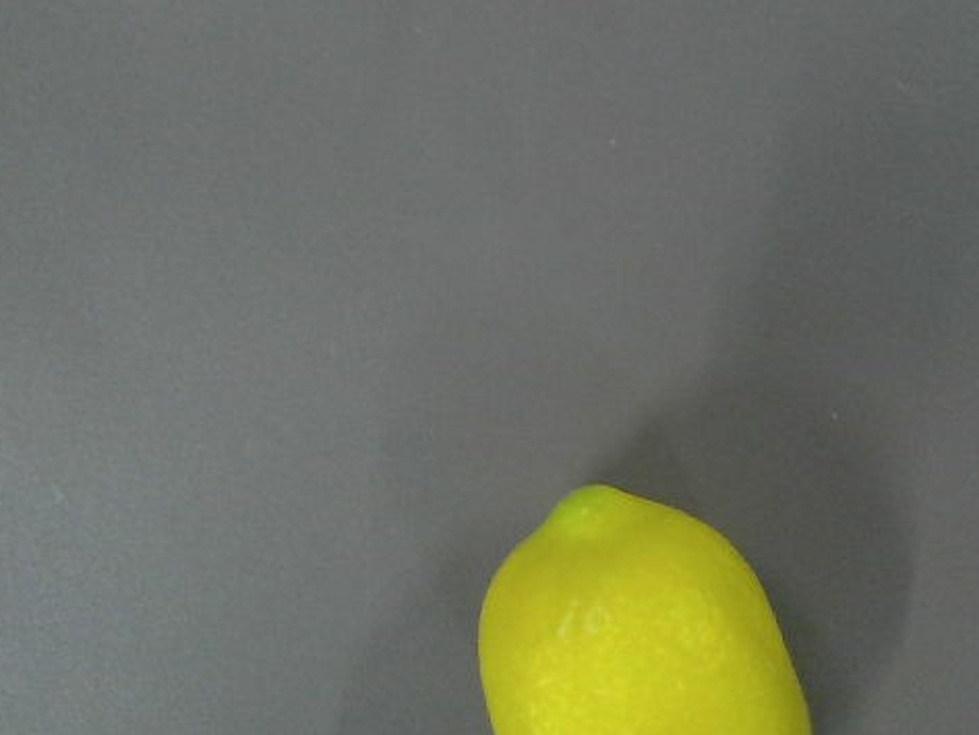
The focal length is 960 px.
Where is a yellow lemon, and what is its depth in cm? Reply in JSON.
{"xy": [630, 626], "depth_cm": 17.9}
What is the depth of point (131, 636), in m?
0.236
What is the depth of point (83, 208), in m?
0.235
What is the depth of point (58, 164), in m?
0.235
